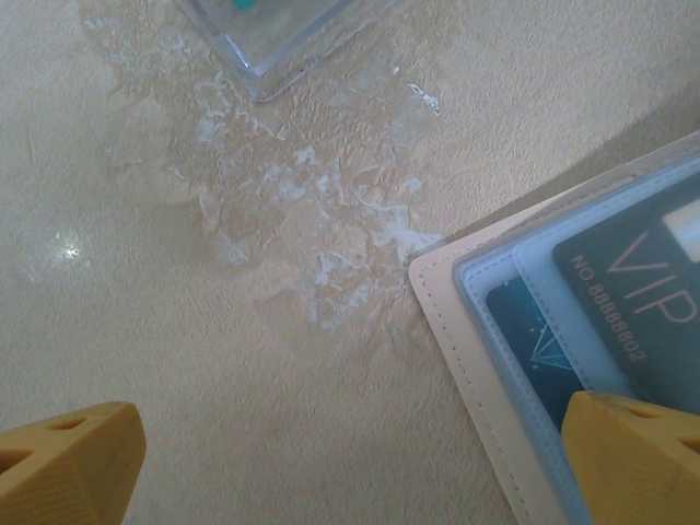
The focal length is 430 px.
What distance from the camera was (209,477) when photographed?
115 millimetres

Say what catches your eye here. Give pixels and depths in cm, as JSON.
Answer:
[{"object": "dark teal credit card", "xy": [645, 296], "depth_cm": 8.9}]

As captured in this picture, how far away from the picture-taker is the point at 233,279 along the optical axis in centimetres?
12.2

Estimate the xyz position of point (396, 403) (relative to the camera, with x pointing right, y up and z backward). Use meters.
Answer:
(0.013, -0.037, -0.110)

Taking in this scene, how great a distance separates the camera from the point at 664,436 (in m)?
0.069

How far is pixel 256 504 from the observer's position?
0.112m

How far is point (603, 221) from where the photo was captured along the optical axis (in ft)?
0.314

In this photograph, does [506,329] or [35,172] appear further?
[35,172]

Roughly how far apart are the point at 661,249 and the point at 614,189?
0.020m

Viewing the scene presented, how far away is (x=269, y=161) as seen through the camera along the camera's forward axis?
0.409 ft

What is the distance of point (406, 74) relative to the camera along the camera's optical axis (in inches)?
4.80

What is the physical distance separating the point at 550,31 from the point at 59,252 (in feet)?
0.521

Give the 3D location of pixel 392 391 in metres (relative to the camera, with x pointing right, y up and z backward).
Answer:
(0.012, -0.034, -0.111)

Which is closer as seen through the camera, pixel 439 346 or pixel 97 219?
pixel 439 346

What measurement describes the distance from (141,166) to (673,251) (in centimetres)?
14.1

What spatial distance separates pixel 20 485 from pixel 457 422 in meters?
0.089

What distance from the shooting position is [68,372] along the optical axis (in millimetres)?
126

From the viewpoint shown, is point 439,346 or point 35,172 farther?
point 35,172
